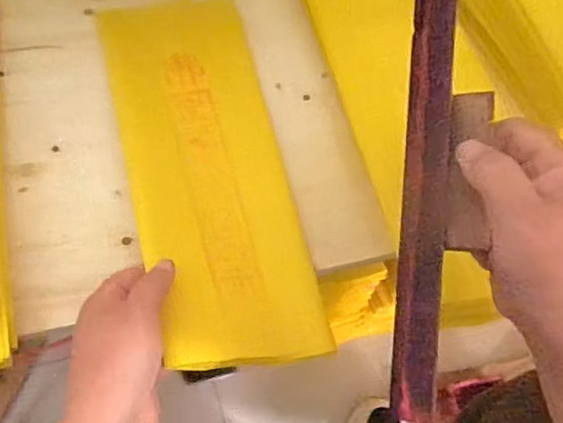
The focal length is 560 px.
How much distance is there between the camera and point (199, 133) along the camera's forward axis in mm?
472

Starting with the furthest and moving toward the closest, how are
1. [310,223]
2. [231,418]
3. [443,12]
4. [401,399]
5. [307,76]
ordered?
[231,418]
[307,76]
[310,223]
[443,12]
[401,399]

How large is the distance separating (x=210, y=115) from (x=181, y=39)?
95 millimetres

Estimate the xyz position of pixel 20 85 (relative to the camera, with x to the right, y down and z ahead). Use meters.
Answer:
(-0.241, -0.116, 0.499)

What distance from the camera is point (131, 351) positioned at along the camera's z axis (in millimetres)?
301

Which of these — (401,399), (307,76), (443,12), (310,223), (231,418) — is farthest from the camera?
(231,418)

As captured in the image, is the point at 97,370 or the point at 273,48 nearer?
the point at 97,370

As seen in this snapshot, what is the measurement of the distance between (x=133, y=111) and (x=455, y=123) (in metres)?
0.263

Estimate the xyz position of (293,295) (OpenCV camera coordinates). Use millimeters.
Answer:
(8, 62, 410)

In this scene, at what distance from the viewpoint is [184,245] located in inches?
15.92

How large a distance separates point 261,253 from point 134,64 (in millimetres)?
214

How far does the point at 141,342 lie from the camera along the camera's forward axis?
1.005 ft

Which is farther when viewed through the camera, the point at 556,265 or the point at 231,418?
the point at 231,418

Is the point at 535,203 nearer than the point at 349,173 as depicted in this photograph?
Yes

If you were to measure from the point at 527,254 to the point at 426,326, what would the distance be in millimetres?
62

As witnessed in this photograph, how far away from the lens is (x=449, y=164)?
1.033 ft

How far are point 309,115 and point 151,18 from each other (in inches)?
7.00

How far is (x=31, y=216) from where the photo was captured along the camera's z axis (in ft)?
1.377

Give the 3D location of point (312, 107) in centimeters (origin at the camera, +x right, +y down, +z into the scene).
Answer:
(2.7, -9.3, 51.7)

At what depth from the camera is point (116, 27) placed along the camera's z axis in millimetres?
513

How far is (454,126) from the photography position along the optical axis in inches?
12.64

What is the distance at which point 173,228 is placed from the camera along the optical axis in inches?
16.11

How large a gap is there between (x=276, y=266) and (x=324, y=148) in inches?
5.07
